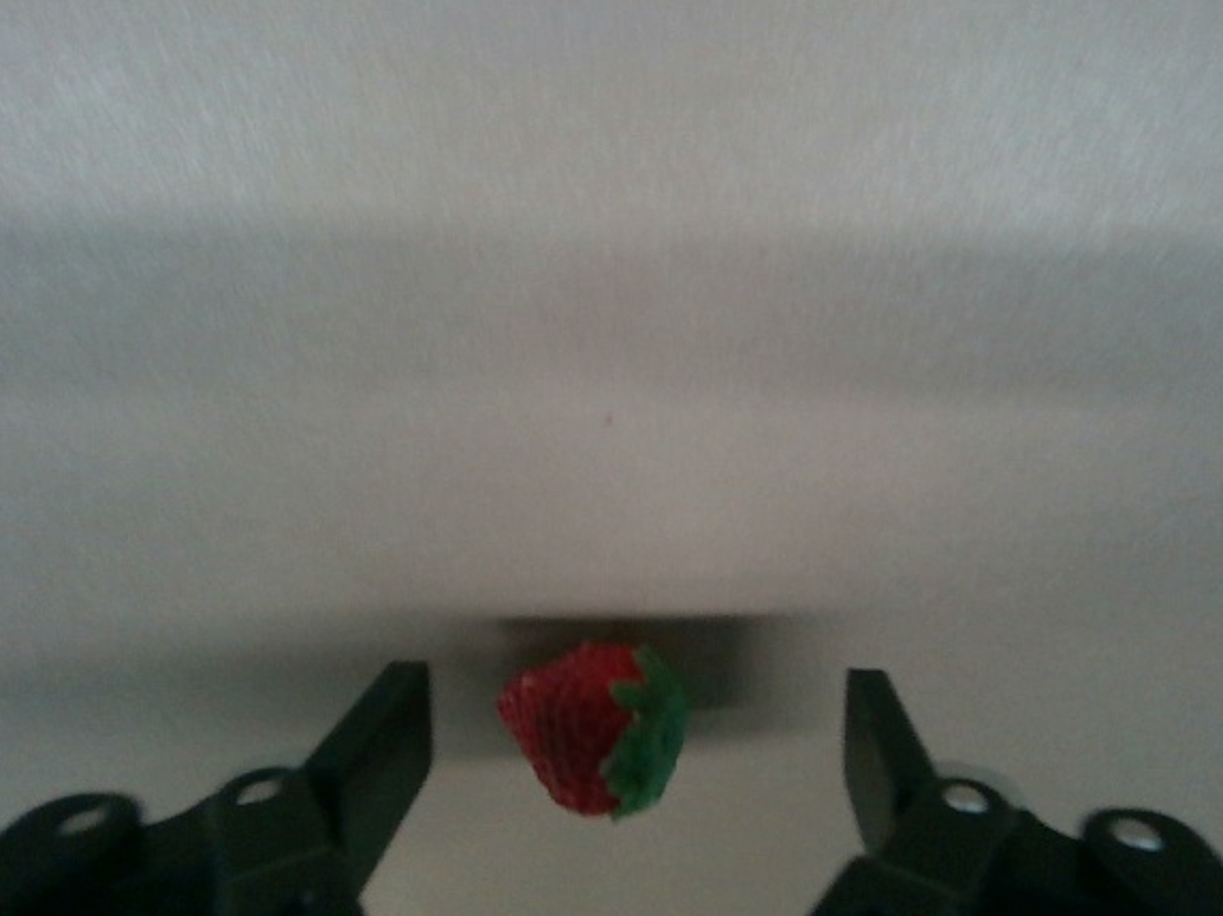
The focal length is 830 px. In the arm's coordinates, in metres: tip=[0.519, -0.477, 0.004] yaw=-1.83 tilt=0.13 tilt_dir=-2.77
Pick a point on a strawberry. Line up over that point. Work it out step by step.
Strawberry: at (594, 718)
Going straight down, the gripper lands at: (637, 725)
Error right in the image: about -0.007 m
Error up in the image: about 0.012 m
Image right, in the arm's axes = (cos(yaw), sin(yaw)) = (cos(-1.83), sin(-1.83)) = (-0.256, -0.967)
Image up, in the arm's axes = (-sin(yaw), cos(yaw)) = (0.967, -0.256)
Move = error right * image right + error up * image up = -0.007 * (-0.256, -0.967) + 0.012 * (0.967, -0.256) = (0.013, 0.004) m
Target = tip + move = (0.519, -0.477) + (0.013, 0.004) = (0.532, -0.473) m
Length of the move = sqrt(0.013^2 + 0.004^2) = 0.014 m
Lined up before moving (within 0.02 m)? 0.014 < 0.02, so yes
